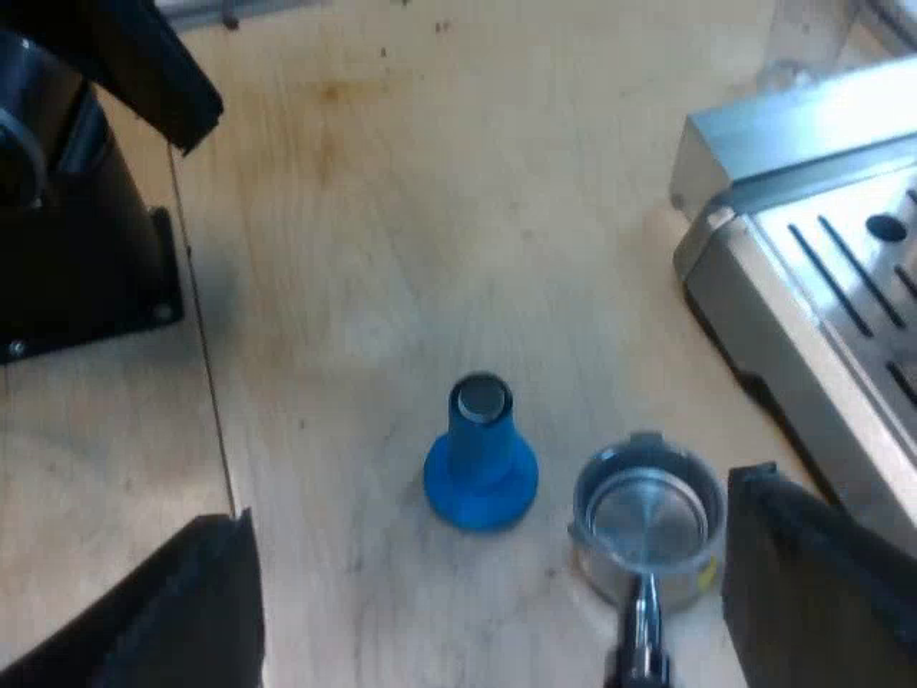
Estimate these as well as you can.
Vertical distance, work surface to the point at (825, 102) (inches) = 2
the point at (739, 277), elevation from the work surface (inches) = 2
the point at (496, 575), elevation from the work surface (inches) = 0
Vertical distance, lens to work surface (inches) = 14
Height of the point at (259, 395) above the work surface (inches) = 0
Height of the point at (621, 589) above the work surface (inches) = 1
